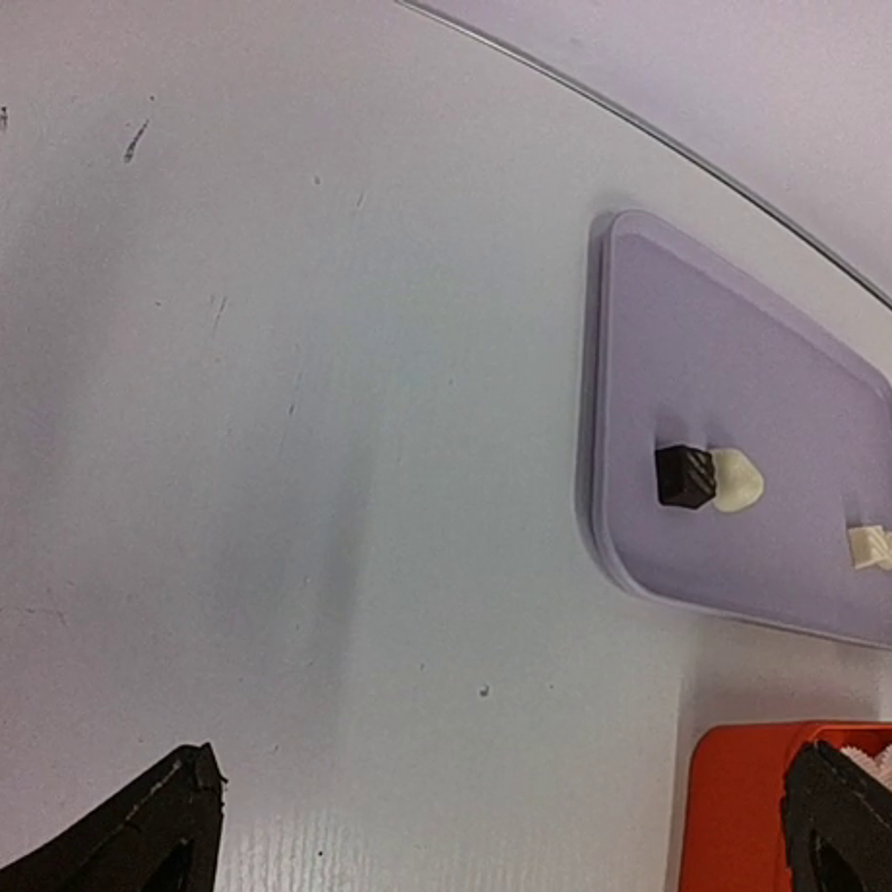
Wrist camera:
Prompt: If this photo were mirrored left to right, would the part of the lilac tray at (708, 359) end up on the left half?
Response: yes

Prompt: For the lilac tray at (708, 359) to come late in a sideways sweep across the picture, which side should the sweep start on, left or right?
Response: left

